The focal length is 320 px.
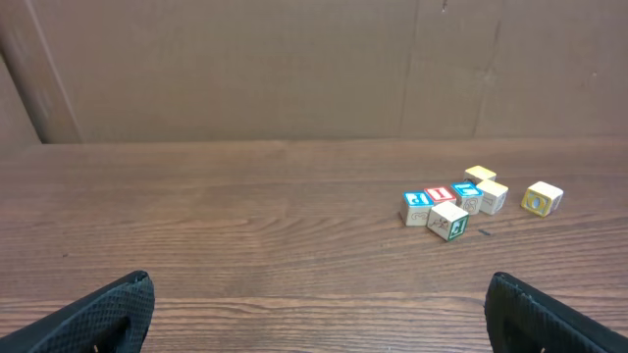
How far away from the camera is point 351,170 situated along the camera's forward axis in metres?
0.513

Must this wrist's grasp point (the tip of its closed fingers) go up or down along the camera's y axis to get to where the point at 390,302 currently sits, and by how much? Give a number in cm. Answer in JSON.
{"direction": "down", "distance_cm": 8.1}

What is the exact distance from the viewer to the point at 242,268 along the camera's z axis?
0.331 metres

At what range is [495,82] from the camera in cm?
57.5

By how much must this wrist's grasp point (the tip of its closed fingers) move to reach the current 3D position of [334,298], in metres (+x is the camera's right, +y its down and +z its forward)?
(0.018, 0.079, 0.201)

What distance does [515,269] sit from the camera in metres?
0.324

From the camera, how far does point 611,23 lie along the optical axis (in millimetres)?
530

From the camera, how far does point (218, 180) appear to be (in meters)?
0.487

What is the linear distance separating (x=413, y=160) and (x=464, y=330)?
31.8cm

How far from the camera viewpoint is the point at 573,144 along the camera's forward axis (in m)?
0.589

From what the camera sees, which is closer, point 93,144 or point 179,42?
point 179,42

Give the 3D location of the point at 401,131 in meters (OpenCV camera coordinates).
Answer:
(0.168, -0.088, 0.620)

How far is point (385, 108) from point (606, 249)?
0.378 metres

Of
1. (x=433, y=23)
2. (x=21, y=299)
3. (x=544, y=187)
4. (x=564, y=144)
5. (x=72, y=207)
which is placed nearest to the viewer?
(x=21, y=299)

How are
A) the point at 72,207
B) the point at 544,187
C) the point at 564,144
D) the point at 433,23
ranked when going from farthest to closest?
1. the point at 564,144
2. the point at 433,23
3. the point at 72,207
4. the point at 544,187

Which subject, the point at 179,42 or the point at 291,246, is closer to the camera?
the point at 291,246

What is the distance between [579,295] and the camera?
294mm

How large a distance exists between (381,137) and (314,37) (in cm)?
22.3

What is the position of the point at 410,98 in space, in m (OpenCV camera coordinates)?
(0.176, -0.146, 0.588)

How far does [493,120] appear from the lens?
0.609 meters

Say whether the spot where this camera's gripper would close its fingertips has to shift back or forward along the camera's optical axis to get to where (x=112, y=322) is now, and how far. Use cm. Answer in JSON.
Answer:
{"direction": "back", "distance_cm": 2.4}

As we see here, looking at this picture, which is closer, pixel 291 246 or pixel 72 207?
pixel 291 246

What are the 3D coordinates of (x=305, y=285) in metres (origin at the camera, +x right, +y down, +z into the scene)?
(-0.009, 0.106, 0.310)

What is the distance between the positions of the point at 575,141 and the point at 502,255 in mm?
417

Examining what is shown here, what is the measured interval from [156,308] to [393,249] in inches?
11.70

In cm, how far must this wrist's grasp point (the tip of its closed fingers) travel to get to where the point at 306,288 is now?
22.3

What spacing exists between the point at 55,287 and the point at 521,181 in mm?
595
